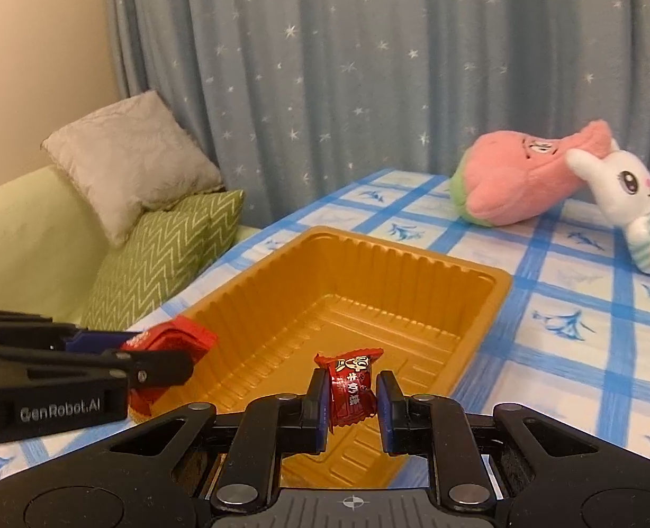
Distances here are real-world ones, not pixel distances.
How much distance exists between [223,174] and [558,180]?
3.244ft

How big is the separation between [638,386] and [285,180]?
3.283 ft

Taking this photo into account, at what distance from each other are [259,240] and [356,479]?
382mm

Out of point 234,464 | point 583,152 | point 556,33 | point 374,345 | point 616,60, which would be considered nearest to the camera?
point 234,464

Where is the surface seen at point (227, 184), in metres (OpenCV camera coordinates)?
(-0.306, -0.248, 1.198)

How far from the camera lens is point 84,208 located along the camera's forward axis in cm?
100.5

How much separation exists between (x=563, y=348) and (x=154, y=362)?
0.323 m

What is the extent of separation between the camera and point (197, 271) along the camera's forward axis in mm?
945

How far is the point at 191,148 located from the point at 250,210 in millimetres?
275

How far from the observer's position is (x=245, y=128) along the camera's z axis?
1087 mm

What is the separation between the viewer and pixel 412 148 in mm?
799

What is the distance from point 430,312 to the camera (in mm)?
356

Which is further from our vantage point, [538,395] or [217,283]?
[217,283]

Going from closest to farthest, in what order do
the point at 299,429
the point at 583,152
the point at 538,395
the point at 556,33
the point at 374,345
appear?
the point at 299,429
the point at 538,395
the point at 374,345
the point at 583,152
the point at 556,33

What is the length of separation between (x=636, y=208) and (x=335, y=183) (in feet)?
2.367

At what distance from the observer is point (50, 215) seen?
36.41 inches

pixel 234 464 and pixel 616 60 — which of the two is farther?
pixel 616 60

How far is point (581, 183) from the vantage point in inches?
16.86

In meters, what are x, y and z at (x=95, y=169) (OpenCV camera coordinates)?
(-0.633, -0.266, 0.934)

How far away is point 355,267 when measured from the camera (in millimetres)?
397

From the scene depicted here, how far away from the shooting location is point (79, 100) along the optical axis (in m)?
1.141

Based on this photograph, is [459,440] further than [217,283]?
No

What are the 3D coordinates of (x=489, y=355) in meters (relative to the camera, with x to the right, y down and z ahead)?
(0.142, 0.078, 0.316)
